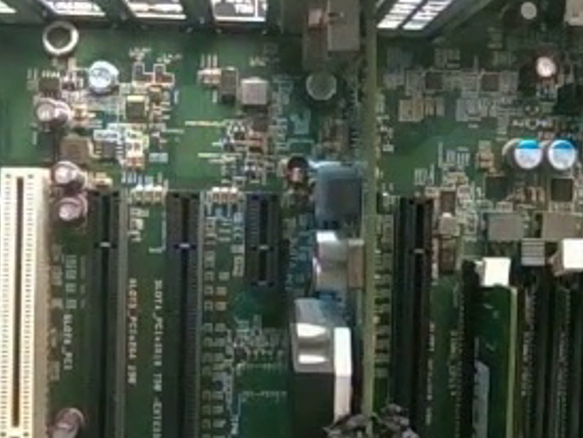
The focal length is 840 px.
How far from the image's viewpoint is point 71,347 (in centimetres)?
22.7

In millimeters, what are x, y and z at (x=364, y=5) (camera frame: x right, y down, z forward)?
(17, -48, 188)

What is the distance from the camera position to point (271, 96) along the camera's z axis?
22.7cm

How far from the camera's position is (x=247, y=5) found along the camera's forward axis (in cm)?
22.4

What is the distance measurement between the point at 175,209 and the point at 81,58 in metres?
0.047

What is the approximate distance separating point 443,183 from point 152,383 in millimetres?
96

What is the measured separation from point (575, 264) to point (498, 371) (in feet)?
0.113

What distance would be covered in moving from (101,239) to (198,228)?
0.025 metres

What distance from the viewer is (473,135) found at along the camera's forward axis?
0.229 metres

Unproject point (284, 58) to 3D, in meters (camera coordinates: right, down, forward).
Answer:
(-0.002, -0.043, 0.226)

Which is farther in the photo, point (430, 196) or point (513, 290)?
point (430, 196)

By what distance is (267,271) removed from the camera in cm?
22.6

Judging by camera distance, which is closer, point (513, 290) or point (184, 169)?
point (513, 290)

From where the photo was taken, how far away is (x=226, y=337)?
230 mm

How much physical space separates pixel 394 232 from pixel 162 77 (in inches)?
2.95

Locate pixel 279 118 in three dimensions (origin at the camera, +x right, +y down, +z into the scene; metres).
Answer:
(-0.003, -0.027, 0.228)

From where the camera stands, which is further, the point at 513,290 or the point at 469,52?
the point at 469,52

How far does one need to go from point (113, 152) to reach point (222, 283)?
0.046m

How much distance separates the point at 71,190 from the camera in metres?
0.221

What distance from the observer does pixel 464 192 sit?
0.754 feet

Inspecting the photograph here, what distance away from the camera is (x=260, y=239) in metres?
0.226
